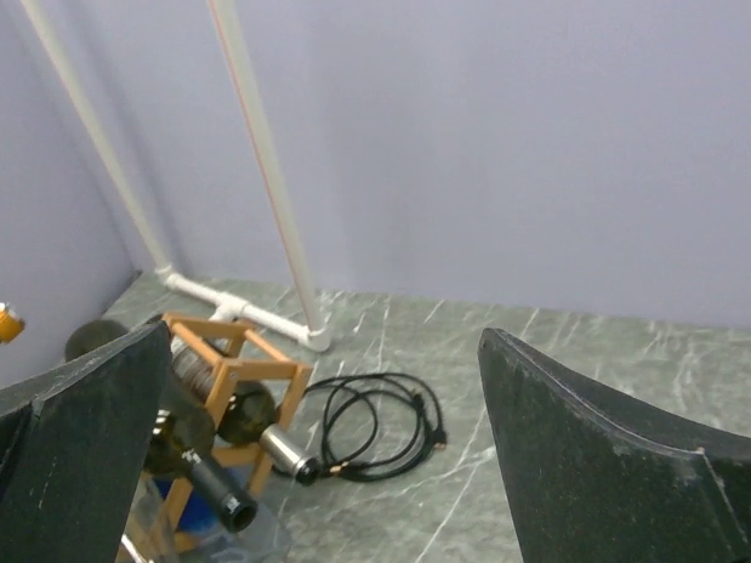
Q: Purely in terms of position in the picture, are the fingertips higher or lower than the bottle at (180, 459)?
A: higher
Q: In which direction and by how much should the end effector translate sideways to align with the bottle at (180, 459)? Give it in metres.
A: 0.130 metres to the left
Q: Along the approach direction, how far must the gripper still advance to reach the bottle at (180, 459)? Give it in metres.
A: approximately 0.079 metres
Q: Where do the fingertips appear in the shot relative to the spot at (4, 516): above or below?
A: above
